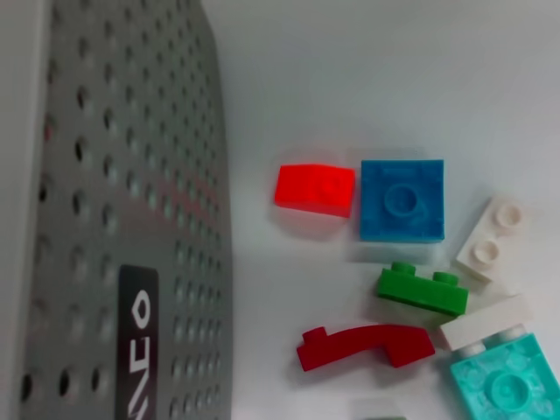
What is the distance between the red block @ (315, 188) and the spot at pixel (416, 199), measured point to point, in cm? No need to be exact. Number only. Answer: 4
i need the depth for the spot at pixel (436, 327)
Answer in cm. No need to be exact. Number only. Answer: 21
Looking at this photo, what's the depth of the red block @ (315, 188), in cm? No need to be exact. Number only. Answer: 21
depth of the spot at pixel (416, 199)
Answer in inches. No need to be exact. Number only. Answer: 8
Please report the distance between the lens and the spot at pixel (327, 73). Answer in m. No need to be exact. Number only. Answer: 0.24
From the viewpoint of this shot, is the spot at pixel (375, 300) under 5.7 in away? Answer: No.
